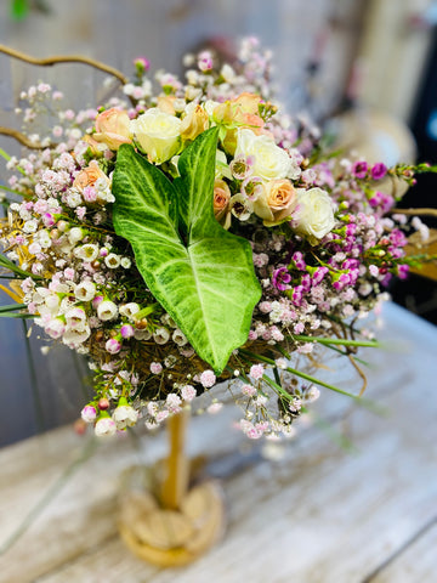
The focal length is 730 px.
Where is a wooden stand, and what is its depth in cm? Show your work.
Location: (170, 507)
Opposite edges: (168, 566), (174, 415)
Apparent span = sqrt((174 - 168)^2 + (566 - 415)^2) = 151 px
Real span: about 14.8 cm
Depth = focal length * real span / apparent span = 730 * 14.8 / 151 = 71.5 cm
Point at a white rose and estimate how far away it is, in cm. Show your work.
Location: (264, 156)
Opposite edges: (238, 134), (287, 175)
Apparent span = sqrt((287 - 238)^2 + (175 - 134)^2) = 64 px
Real span: about 3.9 cm
Depth = focal length * real span / apparent span = 730 * 3.9 / 64 = 44.5 cm
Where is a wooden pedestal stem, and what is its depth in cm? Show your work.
Location: (176, 463)
Opposite edges: (172, 509), (183, 409)
Apparent span = sqrt((183 - 172)^2 + (509 - 409)^2) = 101 px
Real span: about 9.7 cm
Depth = focal length * real span / apparent span = 730 * 9.7 / 101 = 70.1 cm
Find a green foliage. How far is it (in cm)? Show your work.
Location: (188, 248)
Opposite edges: (130, 146), (230, 355)
Apparent span = sqrt((230 - 130)^2 + (355 - 146)^2) = 232 px
Real span: about 13.9 cm
Depth = focal length * real span / apparent span = 730 * 13.9 / 232 = 43.7 cm
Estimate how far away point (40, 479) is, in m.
0.737
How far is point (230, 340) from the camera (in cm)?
42.0
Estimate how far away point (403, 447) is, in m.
0.804
